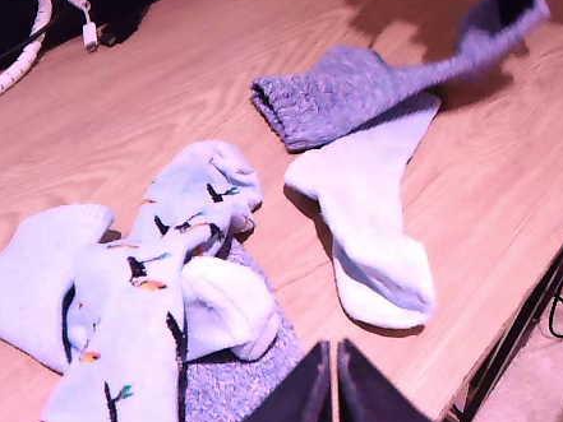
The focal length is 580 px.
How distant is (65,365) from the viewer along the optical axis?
29.3cm

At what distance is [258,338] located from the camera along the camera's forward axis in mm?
282

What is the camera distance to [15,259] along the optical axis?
332 millimetres

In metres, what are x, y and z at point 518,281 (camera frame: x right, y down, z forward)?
(0.143, 0.042, 0.339)

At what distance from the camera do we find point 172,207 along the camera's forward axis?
365 millimetres

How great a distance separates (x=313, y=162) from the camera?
0.399 m

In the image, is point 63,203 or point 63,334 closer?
point 63,334

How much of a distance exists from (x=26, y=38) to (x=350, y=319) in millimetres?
385

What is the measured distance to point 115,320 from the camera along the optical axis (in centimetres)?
26.4

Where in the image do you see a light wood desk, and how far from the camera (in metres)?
(90,125), 0.454 metres

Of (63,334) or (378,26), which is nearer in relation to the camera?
(63,334)

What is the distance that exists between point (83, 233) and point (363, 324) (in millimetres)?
162

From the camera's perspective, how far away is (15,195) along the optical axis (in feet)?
1.318

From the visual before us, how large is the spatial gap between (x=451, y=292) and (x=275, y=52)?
0.930 ft

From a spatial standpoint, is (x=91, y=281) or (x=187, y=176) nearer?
(x=91, y=281)

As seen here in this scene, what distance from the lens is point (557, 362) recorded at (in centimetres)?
109.1

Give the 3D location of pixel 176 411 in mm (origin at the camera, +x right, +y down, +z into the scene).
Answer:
(-46, 89, 256)

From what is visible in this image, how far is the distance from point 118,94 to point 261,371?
0.923 ft
